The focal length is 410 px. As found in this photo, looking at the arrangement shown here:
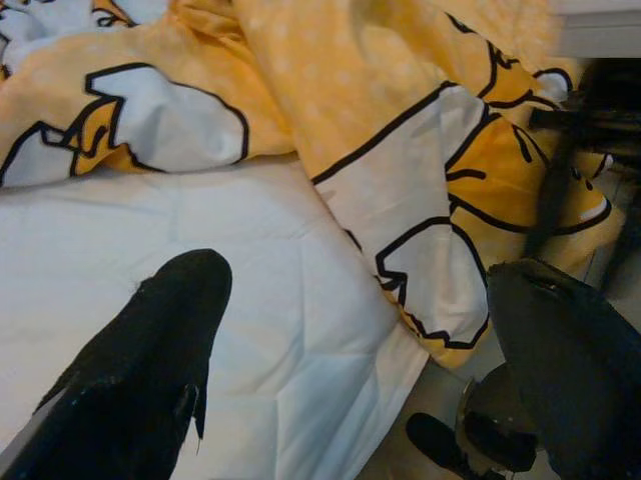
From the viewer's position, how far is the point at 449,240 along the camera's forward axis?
1.057 feet

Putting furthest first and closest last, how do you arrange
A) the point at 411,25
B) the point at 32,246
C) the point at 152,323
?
the point at 411,25, the point at 32,246, the point at 152,323

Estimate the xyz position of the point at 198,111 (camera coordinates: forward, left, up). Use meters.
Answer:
(0.320, 0.098, 0.103)

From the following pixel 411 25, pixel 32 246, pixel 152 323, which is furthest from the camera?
pixel 411 25

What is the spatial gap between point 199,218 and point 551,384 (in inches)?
10.72

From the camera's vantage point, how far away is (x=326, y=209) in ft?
1.054

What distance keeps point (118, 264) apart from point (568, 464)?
0.945 ft

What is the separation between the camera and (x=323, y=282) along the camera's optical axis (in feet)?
0.973

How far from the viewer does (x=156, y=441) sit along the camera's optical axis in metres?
0.066

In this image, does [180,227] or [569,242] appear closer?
[180,227]

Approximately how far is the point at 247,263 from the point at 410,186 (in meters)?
0.133

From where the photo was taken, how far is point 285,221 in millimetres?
313

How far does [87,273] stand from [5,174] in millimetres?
105

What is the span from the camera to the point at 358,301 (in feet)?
0.982

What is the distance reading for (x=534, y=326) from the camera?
8.3 centimetres

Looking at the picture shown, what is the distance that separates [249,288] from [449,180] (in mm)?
173

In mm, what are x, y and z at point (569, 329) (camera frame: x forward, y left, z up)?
(73, -44, -16)

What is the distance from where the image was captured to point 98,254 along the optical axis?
0.293 m

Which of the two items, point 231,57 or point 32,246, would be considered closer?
point 32,246

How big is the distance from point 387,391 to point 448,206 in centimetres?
14.7

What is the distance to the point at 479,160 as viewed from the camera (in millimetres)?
318

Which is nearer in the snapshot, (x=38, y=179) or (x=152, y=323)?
(x=152, y=323)

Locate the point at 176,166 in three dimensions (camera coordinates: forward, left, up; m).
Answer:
(0.323, 0.117, 0.060)
